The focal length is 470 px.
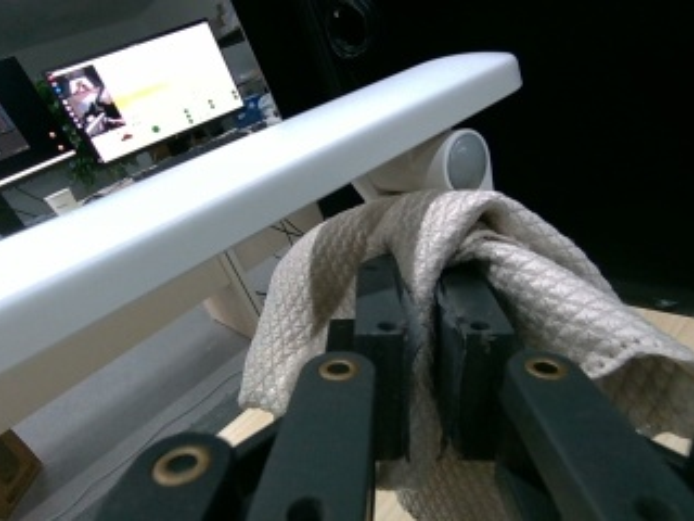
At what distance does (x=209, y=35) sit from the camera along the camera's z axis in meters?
1.871

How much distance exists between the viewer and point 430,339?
90 mm

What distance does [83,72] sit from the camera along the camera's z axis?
5.679 feet

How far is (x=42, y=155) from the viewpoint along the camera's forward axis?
67.87 inches

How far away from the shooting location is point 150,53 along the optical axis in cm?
180.3

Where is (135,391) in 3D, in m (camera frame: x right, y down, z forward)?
(-0.887, 0.555, 2.034)

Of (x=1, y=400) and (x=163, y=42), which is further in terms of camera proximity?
(x=163, y=42)

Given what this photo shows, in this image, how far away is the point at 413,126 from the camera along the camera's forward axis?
9.7 centimetres

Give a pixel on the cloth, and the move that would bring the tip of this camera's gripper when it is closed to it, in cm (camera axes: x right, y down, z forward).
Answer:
[567, 291], offset (2.5, -0.2, -2.7)

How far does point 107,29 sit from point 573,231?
626.3 centimetres

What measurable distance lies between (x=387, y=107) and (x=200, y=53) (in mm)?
2022

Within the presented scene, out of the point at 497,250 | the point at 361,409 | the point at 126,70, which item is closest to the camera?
the point at 361,409

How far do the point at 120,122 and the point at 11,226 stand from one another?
0.538m

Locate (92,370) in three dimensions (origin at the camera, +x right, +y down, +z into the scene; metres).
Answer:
(-0.802, 0.347, 1.531)

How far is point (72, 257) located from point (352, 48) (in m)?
1.409

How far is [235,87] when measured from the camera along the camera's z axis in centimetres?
196.2

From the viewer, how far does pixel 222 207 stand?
0.241 ft

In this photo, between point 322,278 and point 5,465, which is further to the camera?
point 5,465
